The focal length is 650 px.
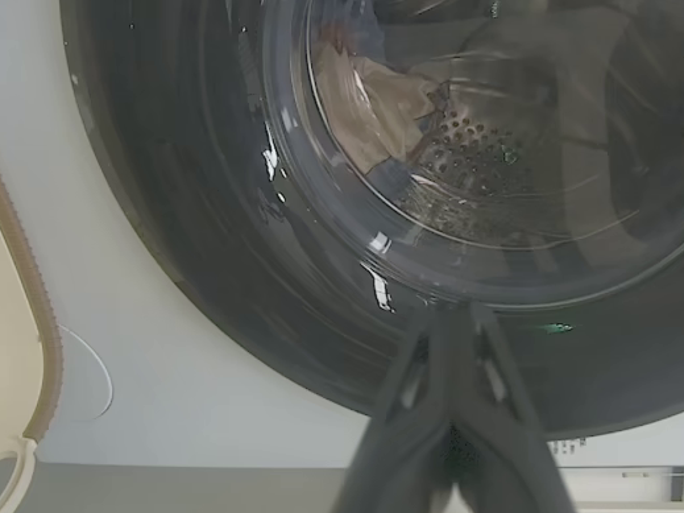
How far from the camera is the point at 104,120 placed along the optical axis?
403 mm

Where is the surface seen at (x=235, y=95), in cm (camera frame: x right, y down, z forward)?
(-6.0, -9.5, 39.7)

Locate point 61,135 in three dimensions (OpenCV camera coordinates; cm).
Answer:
(-17.5, -7.8, 45.0)

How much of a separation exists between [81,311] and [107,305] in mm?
24

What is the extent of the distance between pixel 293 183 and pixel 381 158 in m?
0.062

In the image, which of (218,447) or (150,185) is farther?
(218,447)

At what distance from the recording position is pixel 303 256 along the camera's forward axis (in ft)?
1.414

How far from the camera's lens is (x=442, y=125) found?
1.381 feet

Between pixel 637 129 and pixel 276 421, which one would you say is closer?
pixel 637 129

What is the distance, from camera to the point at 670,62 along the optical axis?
34.8cm

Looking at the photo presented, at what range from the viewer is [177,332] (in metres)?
0.510

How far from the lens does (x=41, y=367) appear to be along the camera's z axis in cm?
48.7

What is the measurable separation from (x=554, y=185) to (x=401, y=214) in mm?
109

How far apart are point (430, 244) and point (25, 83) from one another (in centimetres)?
27.6

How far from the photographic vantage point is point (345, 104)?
0.430m

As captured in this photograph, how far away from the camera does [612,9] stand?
0.350 m

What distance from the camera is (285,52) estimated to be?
41.1cm

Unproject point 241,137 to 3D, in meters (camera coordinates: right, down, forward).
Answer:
(-0.057, -0.071, 0.405)

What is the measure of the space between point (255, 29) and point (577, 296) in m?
0.268

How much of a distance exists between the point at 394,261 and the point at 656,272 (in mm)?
179

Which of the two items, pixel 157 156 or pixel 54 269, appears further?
pixel 54 269
